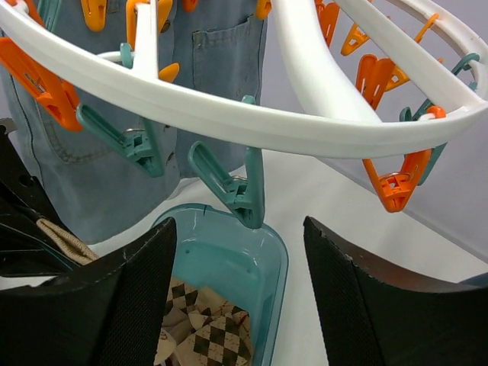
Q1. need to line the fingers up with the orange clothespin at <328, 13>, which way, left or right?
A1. Right

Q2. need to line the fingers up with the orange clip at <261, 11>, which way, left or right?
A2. Right

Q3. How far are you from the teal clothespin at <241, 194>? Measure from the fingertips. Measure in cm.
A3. 1.5 cm

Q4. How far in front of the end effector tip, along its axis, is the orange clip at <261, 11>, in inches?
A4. 13.2 in

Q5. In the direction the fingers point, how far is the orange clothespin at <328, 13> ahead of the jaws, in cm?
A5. 22.6 cm

